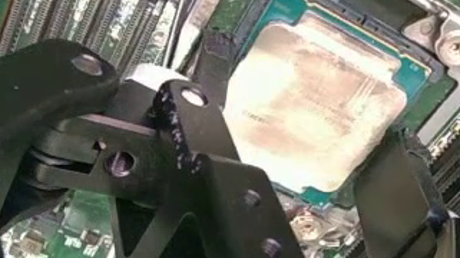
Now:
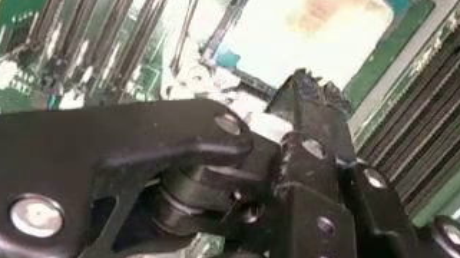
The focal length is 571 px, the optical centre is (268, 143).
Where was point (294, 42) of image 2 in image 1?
[284, 129]
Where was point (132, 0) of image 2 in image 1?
hidden
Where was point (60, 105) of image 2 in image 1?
hidden
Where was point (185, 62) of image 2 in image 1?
hidden
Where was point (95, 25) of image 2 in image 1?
hidden
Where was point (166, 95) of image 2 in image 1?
hidden
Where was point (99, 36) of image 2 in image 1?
hidden
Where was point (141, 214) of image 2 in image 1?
on the gripper
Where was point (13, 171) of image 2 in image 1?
on the gripper
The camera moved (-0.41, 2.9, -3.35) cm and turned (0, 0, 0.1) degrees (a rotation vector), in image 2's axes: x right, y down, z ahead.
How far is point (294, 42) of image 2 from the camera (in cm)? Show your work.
Same point in image 1: (284, 129)
Lens distortion: small
Corrected for the turn = (284, 129) rotated by (0, 0, -0.1) degrees = (284, 129)
Shift in y = 129 - 42 = 87 px
Pixels from centre = 129 - 143 = -14 px
Depth = (focal length × move down - pixels from centre × move ahead) / shift = (571 × 2.9 - (-14) × (-3.35)) / 87 = (1655.9 - 46.9) / 87 = 1609 / 87 = 18.5 cm
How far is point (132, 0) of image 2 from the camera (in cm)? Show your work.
Same point in image 1: hidden, so can't triangulate
Estimated depth ≈ 18.4 cm
